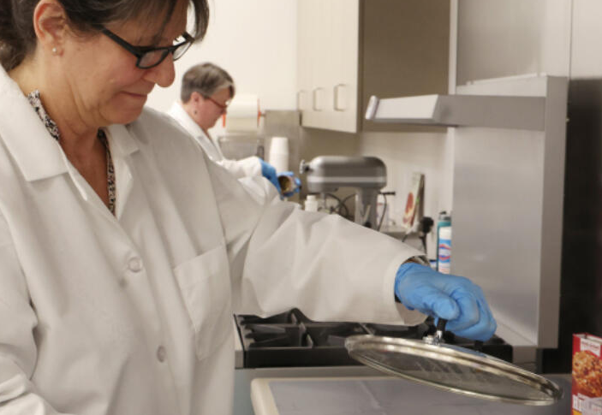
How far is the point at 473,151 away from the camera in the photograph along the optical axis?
7.48 ft

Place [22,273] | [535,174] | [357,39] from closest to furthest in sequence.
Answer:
1. [22,273]
2. [535,174]
3. [357,39]

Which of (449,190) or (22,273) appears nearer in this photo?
(22,273)

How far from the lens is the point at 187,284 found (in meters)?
1.31

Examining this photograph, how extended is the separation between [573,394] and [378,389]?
0.42m

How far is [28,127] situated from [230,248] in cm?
44

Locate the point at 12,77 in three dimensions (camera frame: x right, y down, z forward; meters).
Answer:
(-0.40, -0.18, 1.25)

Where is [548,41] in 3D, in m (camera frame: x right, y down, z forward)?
(0.56, -0.38, 2.05)

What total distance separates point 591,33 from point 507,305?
623mm

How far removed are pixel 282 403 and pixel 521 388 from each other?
0.78 meters

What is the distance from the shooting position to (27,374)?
1057 millimetres

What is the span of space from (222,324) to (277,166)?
361 centimetres

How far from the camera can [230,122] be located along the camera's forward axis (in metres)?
5.22

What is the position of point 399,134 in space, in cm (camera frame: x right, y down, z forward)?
(46, -34, 424)

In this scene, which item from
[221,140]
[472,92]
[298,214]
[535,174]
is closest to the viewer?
[298,214]

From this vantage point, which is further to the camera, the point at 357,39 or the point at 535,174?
the point at 357,39

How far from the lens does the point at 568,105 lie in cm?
191

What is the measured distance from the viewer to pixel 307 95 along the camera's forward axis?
4.87m

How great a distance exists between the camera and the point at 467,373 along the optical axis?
3.41 feet

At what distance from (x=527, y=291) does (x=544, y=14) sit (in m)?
0.64

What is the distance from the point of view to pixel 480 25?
251 cm

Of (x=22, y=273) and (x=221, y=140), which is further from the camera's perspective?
(x=221, y=140)

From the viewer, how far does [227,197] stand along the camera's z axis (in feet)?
4.88
